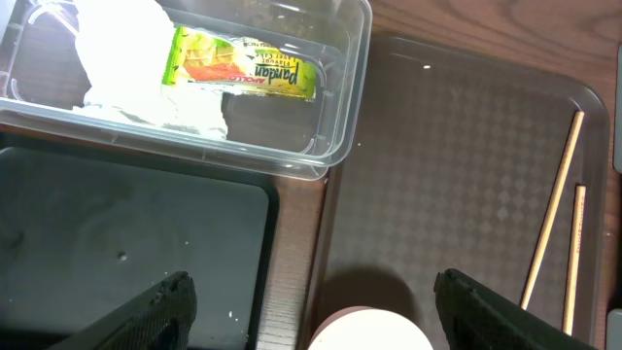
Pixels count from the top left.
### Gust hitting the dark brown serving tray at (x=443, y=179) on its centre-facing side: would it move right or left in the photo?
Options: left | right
right

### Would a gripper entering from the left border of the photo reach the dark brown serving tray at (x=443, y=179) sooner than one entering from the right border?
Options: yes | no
no

